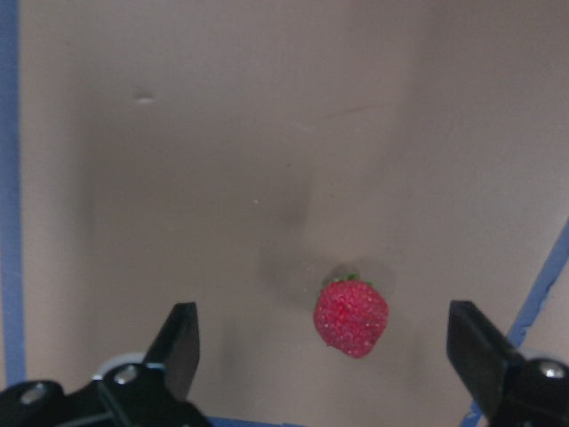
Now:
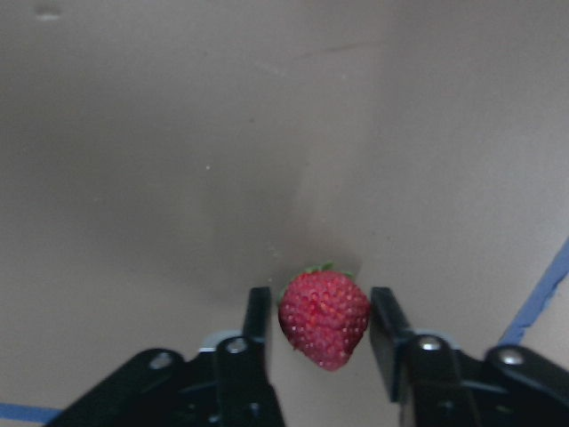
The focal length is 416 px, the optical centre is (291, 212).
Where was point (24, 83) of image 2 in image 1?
[125, 146]
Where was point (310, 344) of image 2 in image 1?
[340, 337]
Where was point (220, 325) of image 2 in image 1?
[267, 328]
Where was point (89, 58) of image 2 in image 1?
[171, 127]
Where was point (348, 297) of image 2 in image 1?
[369, 299]
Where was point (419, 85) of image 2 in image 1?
[415, 133]
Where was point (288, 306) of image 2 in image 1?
[321, 308]
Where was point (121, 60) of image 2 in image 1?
[194, 127]
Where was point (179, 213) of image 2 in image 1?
[234, 238]
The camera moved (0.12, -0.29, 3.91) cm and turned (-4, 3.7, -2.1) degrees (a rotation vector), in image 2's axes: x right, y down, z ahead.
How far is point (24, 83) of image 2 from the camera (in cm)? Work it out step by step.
Match in image 1: (125, 146)
Lens distortion: small
With the camera's turn undone = (125, 146) rotated by (4, -3.7, 2.1) degrees = (94, 107)
Shift in x = 94 - 24 = 70 px
Pixels from centre = 94 - 291 = -197 px
Depth = (focal length · move right - pixels from centre · move ahead) / shift = (416 · 0.12 - (-197) · 3.91) / 70 = (49.92 - (-770.27)) / 70 = 820.19 / 70 = 11.7 cm
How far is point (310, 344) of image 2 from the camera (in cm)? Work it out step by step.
Match in image 1: (340, 337)
Lens distortion: small
With the camera's turn undone = (340, 337) rotated by (4, -3.7, 2.1) degrees = (308, 307)
Shift in y = 307 - 344 = -37 px
Pixels from centre = 307 - 212 = 95 px
Depth = (focal length · move down - pixels from centre · move ahead) / shift = (416 · (-0.29) - 95 · 3.91) / (-37) = (-120.64 - 371.45) / (-37) = -492.09 / (-37) = 13.3 cm
